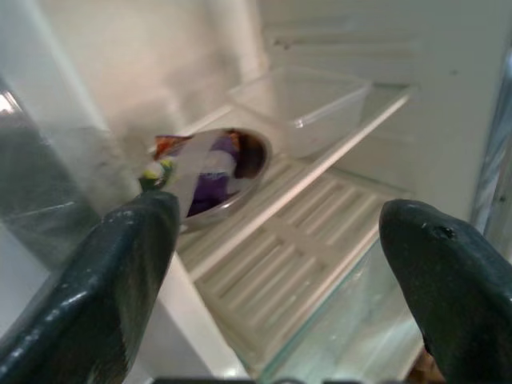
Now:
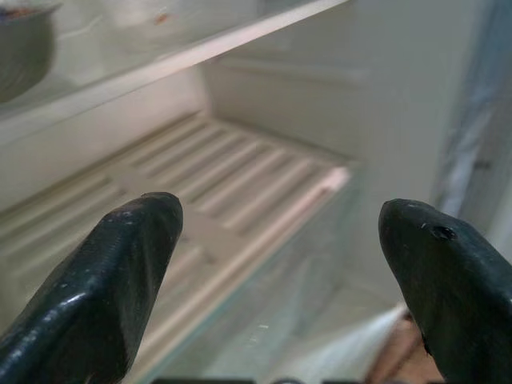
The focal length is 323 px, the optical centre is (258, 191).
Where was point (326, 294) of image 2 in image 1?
[386, 291]
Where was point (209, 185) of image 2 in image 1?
[309, 216]
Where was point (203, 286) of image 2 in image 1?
[321, 283]
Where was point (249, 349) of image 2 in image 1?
[335, 328]
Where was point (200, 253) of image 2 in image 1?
[315, 263]
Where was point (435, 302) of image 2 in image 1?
on the gripper
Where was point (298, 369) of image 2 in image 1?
[369, 346]
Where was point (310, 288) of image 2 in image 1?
[375, 286]
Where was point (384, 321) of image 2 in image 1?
hidden
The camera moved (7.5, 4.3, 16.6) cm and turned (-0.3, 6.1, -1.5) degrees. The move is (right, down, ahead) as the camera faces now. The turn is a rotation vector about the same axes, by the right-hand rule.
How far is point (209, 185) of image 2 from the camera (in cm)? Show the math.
In image 1: (309, 216)
Lens distortion: small
Corrected for the turn = (309, 216) rotated by (0.3, -6.1, 1.5) degrees = (274, 215)
Parallax in x = 274 − 209 = 65 px
Pixels from centre = 274 − 258 = 16 px
Depth = (focal length × move right − pixels from centre × move ahead) / parallax = (323 × 7.5 − 16 × 16.6) / 65 = (2422.5 − 265.6) / 65 = 2156.9 / 65 = 33.2 cm
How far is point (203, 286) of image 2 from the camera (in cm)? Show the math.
In image 1: (321, 283)
Lens distortion: small
Corrected for the turn = (321, 283) rotated by (0.3, -6.1, 1.5) degrees = (283, 281)
Parallax in x = 283 − 203 = 80 px
Pixels from centre = 283 − 258 = 25 px
Depth = (focal length × move right − pixels from centre × move ahead) / parallax = (323 × 7.5 − 25 × 16.6) / 80 = (2422.5 − 415) / 80 = 2007.5 / 80 = 25.1 cm
